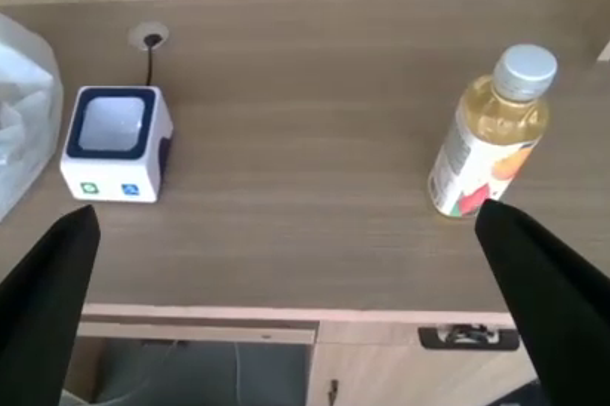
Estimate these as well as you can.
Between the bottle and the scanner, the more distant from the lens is the scanner.
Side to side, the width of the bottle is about 68 mm.
